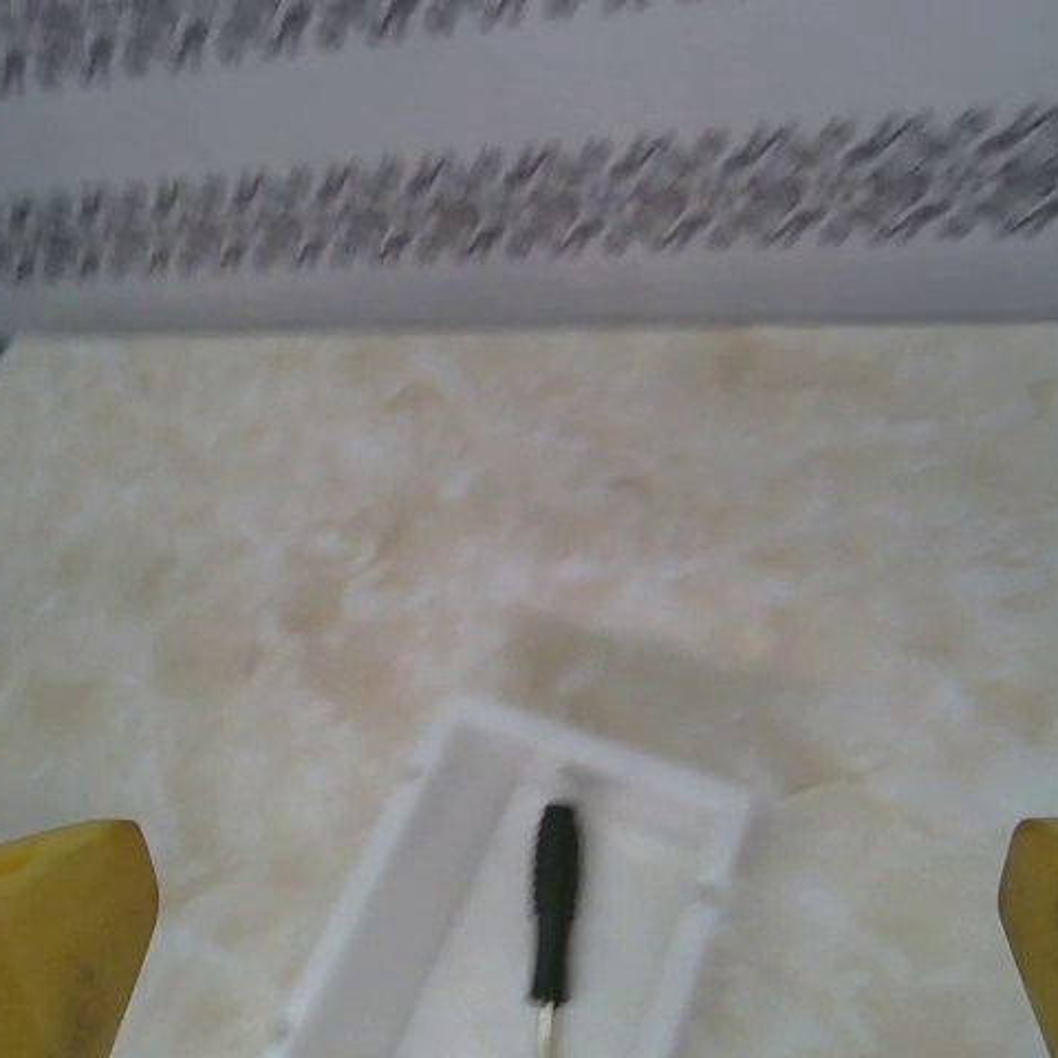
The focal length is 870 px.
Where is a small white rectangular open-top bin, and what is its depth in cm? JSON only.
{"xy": [419, 968], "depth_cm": 34.0}
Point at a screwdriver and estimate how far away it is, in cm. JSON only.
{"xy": [556, 847], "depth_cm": 34.5}
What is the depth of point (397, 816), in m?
0.305
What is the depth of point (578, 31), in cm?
39.9
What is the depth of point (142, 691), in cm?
45.7
